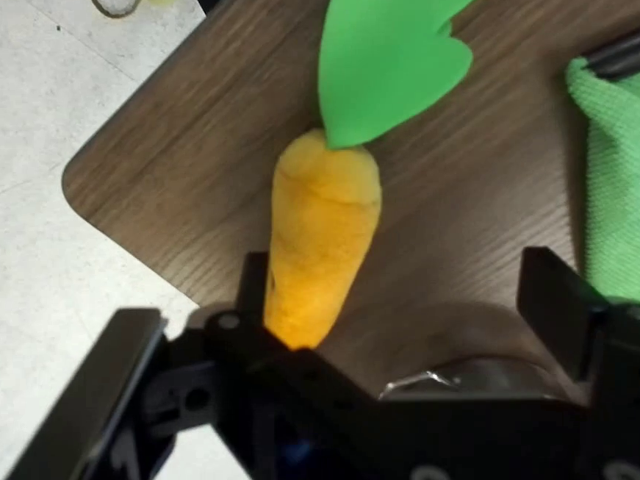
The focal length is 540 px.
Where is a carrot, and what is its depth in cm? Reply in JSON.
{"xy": [327, 184], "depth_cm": 17.4}
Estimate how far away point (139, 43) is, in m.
0.91
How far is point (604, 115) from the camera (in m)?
0.18
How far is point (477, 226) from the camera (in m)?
0.22
